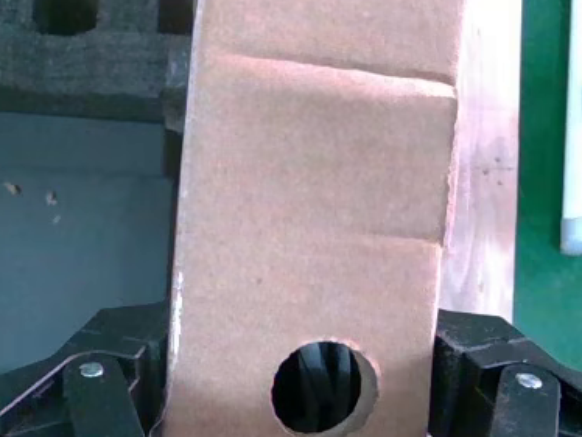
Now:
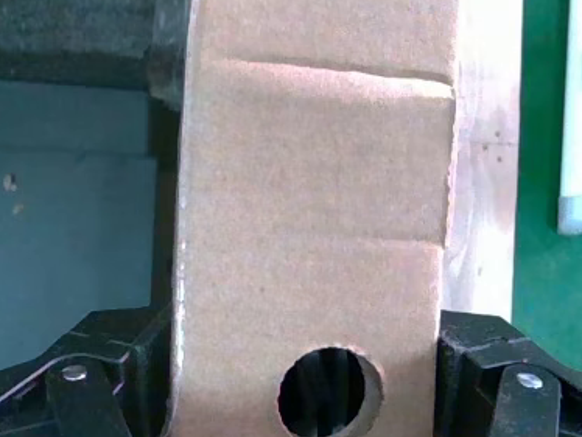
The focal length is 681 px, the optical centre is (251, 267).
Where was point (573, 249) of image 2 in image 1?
[576, 268]
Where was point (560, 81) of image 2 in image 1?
[562, 110]
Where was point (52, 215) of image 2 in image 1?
[84, 225]
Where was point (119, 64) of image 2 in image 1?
[139, 103]
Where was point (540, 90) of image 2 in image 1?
[542, 118]
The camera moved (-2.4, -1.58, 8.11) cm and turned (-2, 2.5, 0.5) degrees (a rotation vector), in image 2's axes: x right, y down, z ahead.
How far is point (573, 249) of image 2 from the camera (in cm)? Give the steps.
Same point in image 1: (576, 268)
Lens distortion: small
With the camera's turn undone = (576, 268) rotated by (2, -2.5, -0.5) degrees = (540, 242)
Parallax in x = 540 - 573 = -33 px
Pixels from centre = 540 - 251 = 289 px
Depth = (focal length · move right - pixels from centre · move ahead) / parallax = (681 · (-2.4) - 289 · 8.11) / (-33) = (-1634.4 - 2343.79) / (-33) = -3978.19 / (-33) = 120.6 cm
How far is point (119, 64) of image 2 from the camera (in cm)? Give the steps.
Same point in image 1: (139, 103)
Lens distortion: small
With the camera's turn undone = (139, 103) rotated by (2, -2.5, -0.5) degrees = (106, 77)
Parallax in x = 106 - 119 = -13 px
Pixels from centre = 106 - 251 = -145 px
Depth = (focal length · move right - pixels from centre · move ahead) / parallax = (681 · (-2.4) - (-145) · 8.11) / (-13) = (-1634.4 - (-1175.95)) / (-13) = -458.45 / (-13) = 35.3 cm
